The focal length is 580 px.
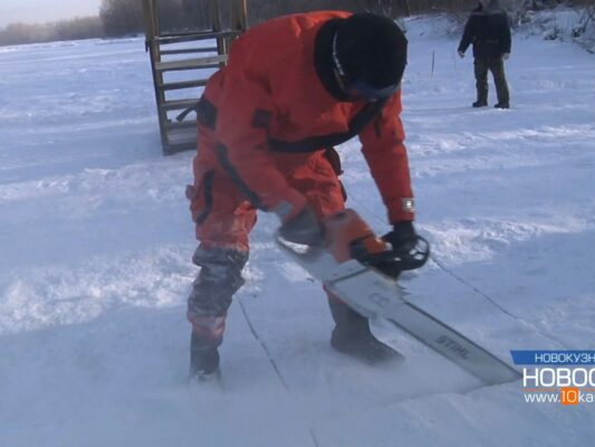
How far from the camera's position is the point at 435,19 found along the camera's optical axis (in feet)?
79.6

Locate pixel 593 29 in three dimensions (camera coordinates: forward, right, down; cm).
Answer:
(1595, 818, -536)

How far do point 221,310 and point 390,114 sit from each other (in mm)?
1170

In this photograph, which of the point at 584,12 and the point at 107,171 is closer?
the point at 107,171

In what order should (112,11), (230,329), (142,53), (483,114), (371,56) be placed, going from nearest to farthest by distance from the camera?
(371,56) < (230,329) < (483,114) < (142,53) < (112,11)

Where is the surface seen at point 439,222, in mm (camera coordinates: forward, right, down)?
(4551, 1112, -4)

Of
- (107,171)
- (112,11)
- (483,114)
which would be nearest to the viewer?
(107,171)

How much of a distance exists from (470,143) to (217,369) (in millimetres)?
5011

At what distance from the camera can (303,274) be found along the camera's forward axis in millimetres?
3875

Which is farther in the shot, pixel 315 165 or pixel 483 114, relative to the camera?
pixel 483 114

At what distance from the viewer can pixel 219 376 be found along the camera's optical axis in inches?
110

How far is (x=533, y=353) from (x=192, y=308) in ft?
5.39

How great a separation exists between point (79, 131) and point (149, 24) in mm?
2703

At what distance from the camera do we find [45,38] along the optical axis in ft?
245

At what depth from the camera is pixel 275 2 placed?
21.9 metres

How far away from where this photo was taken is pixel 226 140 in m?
2.22

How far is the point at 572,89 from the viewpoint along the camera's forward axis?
33.8 ft

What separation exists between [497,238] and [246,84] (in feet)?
8.68

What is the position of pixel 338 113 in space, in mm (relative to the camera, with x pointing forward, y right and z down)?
(2358, 167, -445)

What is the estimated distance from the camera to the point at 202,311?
8.87 ft

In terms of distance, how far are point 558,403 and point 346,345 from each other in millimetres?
999

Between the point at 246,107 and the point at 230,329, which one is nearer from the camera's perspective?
the point at 246,107

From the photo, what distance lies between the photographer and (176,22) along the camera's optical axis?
27.5 m
